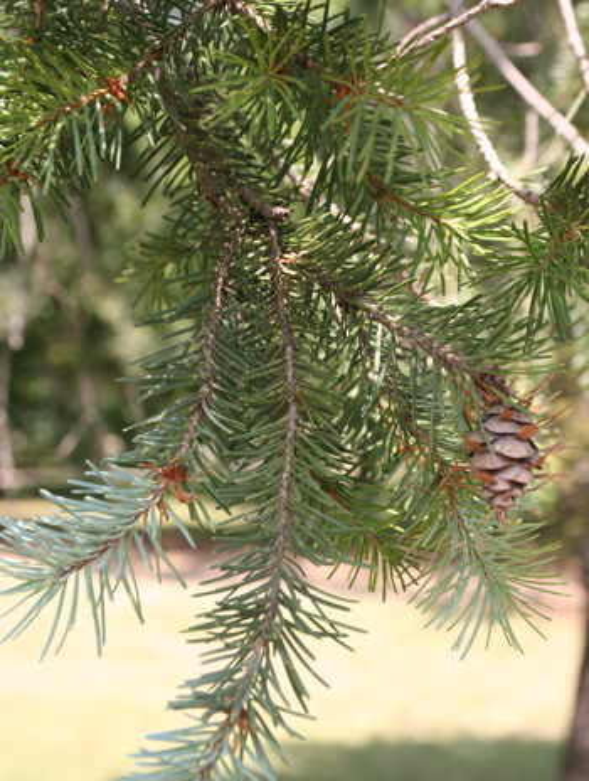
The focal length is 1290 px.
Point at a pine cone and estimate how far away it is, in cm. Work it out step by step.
Location: (504, 455)
Opposite edges: (500, 519), (505, 404)
Span in the image = sqrt((505 - 500)**2 + (519 - 404)**2) = 115 px
Real span ~ 5.4 cm
Depth = focal length * real span / span in the image = 1290 * 5.4 / 115 = 60.6 cm
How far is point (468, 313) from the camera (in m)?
0.64
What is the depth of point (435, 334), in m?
0.63
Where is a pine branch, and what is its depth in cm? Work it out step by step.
Location: (403, 329)
Opposite edges: (307, 268), (480, 376)
Span in the image = sqrt((480 - 307)**2 + (376 - 268)**2) = 204 px
Real span ~ 9.9 cm
Depth = focal length * real span / span in the image = 1290 * 9.9 / 204 = 62.6 cm
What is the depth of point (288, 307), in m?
0.65
